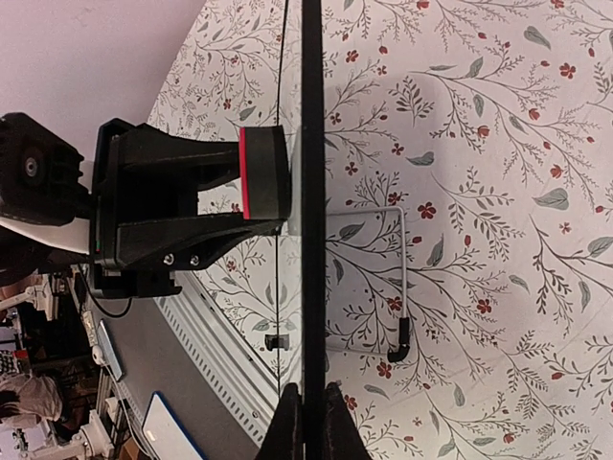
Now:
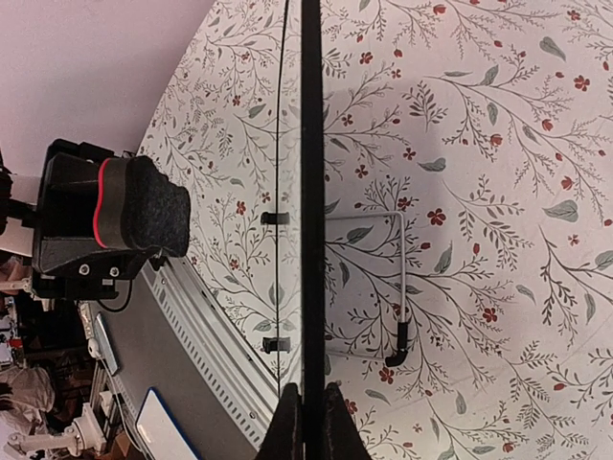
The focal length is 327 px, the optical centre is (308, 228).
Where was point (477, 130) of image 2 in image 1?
[464, 123]
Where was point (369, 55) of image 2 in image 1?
[354, 53]
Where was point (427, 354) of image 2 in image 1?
[423, 347]
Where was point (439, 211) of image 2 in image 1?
[429, 204]
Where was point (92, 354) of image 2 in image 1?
[96, 361]
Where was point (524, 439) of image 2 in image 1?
[524, 429]
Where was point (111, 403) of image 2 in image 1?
[117, 409]
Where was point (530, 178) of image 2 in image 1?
[518, 168]
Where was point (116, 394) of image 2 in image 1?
[122, 400]
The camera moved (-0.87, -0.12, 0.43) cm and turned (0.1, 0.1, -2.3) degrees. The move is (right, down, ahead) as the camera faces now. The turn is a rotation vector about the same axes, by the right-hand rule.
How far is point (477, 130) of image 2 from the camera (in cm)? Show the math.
Same point in image 1: (464, 123)
Lens distortion: too large to triangulate
Depth by eye ≈ 27.0 cm
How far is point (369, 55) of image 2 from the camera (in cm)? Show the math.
Same point in image 1: (354, 53)
Lens distortion: too large to triangulate
Depth by eye ≈ 33.5 cm
